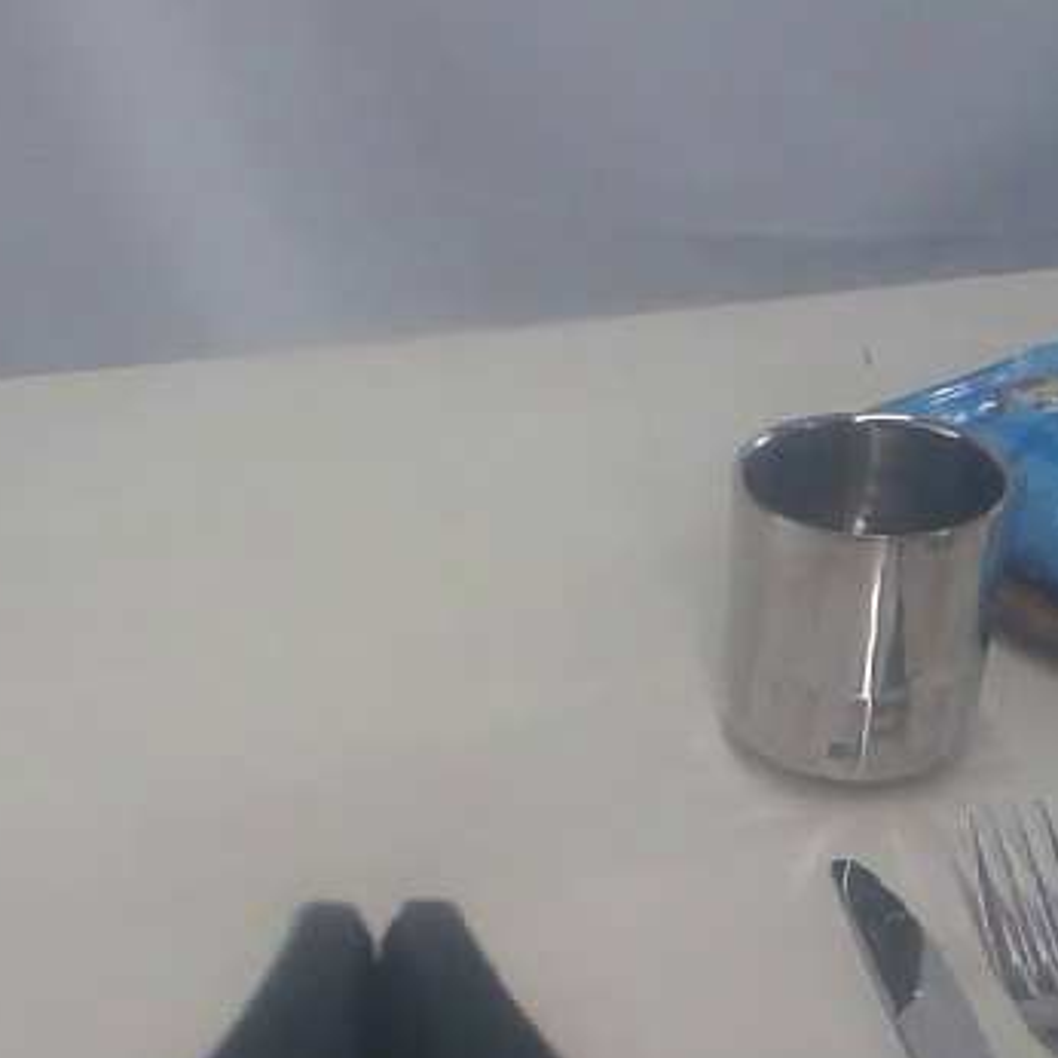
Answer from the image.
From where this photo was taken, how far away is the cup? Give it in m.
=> 0.367 meters.
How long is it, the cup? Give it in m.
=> 0.101 meters, roughly.
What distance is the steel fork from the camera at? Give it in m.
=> Estimated at 0.351 meters.
